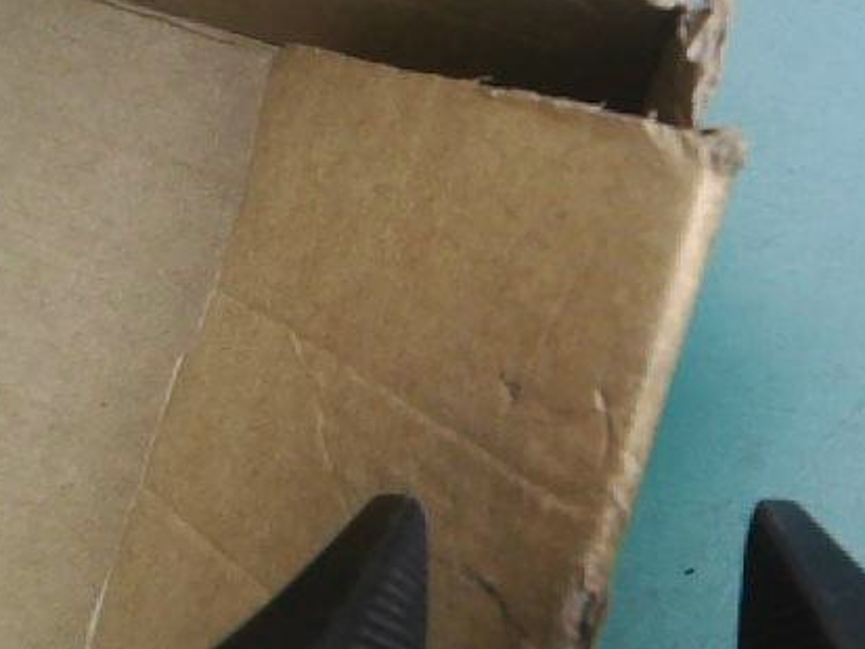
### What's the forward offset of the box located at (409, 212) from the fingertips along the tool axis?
Approx. 0.045 m

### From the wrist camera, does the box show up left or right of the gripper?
Left

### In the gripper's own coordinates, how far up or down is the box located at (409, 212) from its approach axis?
Up: 0.031 m

